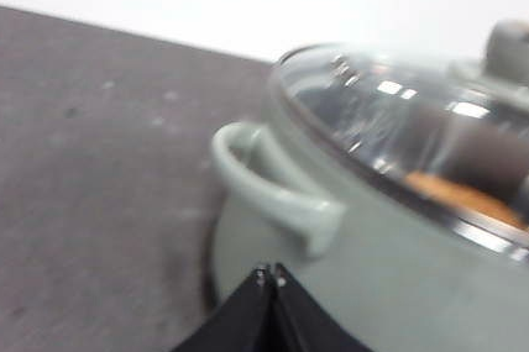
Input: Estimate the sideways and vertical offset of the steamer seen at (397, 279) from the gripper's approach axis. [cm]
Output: Move 5 centimeters to the right and 5 centimeters down.
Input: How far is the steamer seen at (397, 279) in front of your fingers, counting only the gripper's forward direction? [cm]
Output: Approx. 8 centimeters.
